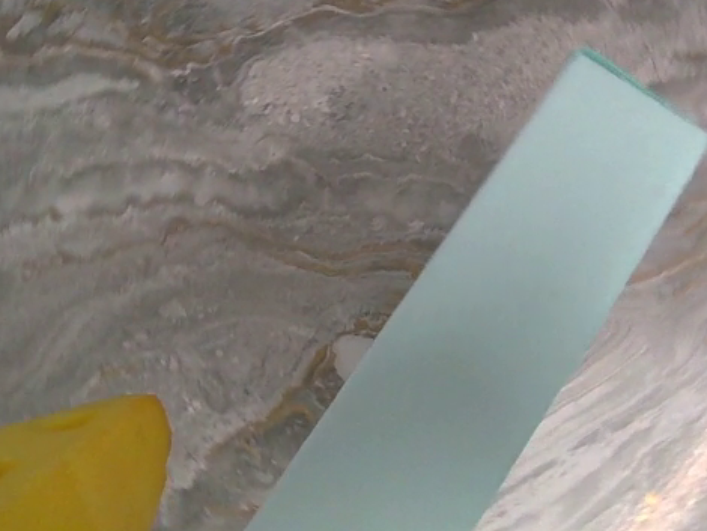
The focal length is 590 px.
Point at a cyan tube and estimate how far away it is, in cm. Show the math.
Location: (394, 477)
Edges: (402, 303), (550, 404)
Apparent size = √((550 − 402)² + (404 − 303)²) = 179 px
True size ≈ 4.0 cm
Distance = focal length × true size / apparent size = 590 × 4.0 / 179 = 13.2 cm
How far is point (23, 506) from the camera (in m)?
0.064
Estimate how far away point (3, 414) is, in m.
0.228
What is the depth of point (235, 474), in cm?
22.6
